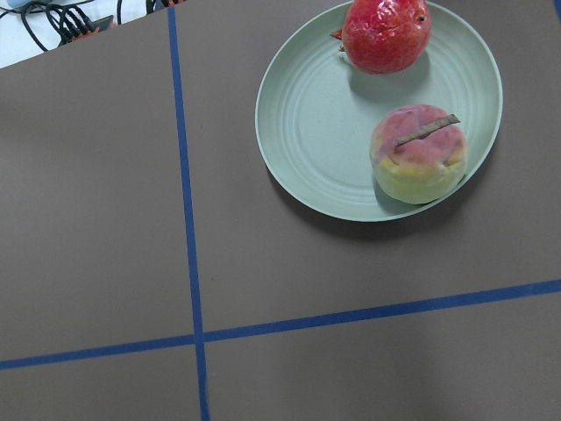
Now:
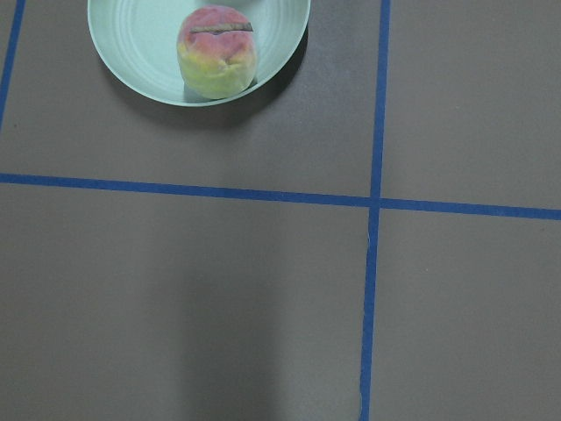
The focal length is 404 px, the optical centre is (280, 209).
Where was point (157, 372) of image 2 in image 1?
out of view
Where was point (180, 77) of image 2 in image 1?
[370, 188]
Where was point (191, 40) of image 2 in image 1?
[399, 153]
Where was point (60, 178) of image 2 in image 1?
[272, 324]
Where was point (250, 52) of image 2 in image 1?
[465, 145]
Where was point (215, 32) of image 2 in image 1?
[421, 137]
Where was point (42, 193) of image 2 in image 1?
[259, 344]
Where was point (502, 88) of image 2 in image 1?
out of view
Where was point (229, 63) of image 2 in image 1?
[448, 165]
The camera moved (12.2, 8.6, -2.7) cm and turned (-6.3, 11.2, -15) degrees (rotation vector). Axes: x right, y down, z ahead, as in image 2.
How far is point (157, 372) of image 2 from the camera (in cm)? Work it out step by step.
Same point in image 1: out of view, so can't triangulate
Estimated depth ≈ 39.4 cm
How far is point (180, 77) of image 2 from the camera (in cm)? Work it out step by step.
Same point in image 1: (370, 188)
Lens distortion: small
Corrected for the turn = (370, 188) rotated by (6.3, -11.2, 15) degrees = (299, 158)
Parallax in x = 299 - 180 = 119 px
Pixels from centre = 299 - 280 = 19 px
Depth = (focal length * move right - pixels from centre * move ahead) / parallax = (404 * 12.2 - 19 * (-2.7)) / 119 = (4928.8 - (-51.3)) / 119 = 4980.1 / 119 = 41.8 cm
